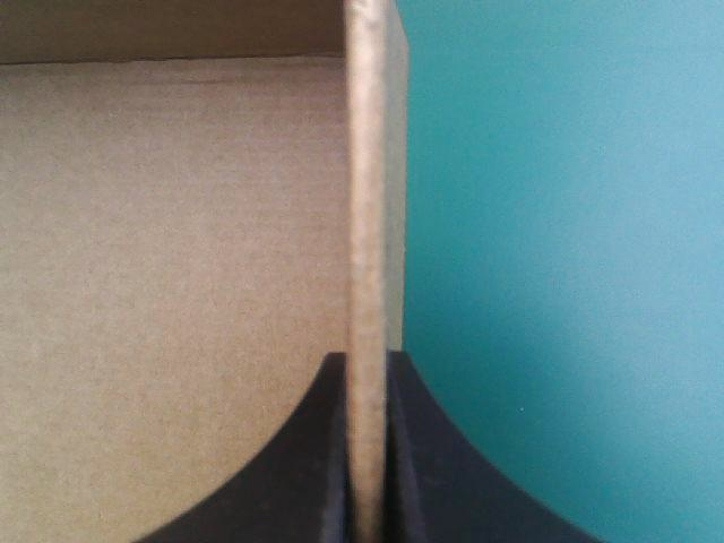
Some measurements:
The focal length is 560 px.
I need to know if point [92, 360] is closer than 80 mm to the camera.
No

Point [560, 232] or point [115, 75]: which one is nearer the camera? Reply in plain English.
Of point [560, 232] and point [115, 75], nearest the camera position is point [115, 75].

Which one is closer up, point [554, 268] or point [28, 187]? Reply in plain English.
Out of point [554, 268] and point [28, 187], closest to the camera is point [28, 187].

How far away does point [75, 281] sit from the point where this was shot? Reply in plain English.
Along the camera's viewing axis, point [75, 281] is 172 mm out.

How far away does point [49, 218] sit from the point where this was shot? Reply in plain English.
The depth of point [49, 218] is 171 mm.

